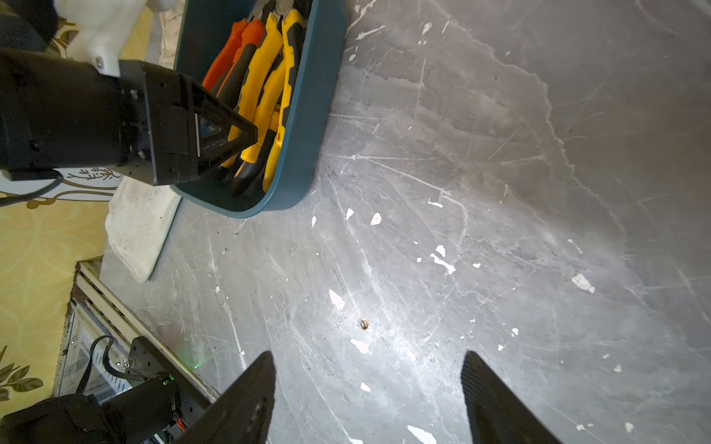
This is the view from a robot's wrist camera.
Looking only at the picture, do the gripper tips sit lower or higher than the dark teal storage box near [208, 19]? In the picture, the gripper tips appear lower than the dark teal storage box near [208, 19].
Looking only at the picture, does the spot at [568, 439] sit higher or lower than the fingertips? In the picture, the spot at [568, 439] appears lower than the fingertips.
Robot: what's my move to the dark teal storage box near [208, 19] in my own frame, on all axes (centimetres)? Head 16.5 cm left, 15.0 cm up and 26.1 cm forward.
